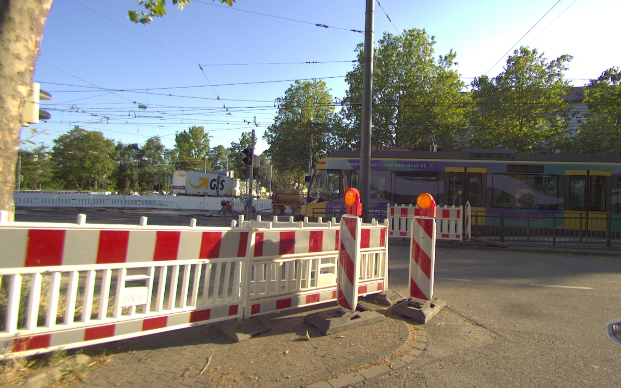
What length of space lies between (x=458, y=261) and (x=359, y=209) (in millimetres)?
3714

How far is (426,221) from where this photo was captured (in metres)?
4.10

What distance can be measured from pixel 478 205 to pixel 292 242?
10.7 m

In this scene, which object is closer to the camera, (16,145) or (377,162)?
(16,145)

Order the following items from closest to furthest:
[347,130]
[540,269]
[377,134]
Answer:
[540,269] < [377,134] < [347,130]

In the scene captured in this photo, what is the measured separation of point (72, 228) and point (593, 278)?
15.6 meters

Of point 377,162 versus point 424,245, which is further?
point 377,162

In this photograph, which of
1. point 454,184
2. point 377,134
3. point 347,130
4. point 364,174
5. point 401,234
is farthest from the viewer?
point 347,130

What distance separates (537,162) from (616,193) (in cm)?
284

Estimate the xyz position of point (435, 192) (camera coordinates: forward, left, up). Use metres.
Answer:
(12.31, -4.75, 0.12)

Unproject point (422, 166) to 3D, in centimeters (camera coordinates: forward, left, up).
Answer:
(1238, -428, 112)

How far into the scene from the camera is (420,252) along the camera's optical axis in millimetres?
4138

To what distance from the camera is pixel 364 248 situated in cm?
428

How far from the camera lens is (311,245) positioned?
12.6ft

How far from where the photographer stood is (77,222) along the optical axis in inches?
533

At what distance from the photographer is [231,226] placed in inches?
539

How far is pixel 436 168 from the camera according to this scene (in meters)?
12.3

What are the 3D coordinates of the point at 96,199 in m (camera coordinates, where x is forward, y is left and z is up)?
(24.90, 16.89, -0.26)

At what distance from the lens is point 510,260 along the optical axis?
25.1 feet

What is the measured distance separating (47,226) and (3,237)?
41.3 ft

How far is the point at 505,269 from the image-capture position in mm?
6702

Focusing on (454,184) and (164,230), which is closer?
(164,230)

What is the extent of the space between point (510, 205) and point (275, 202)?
14.5 metres
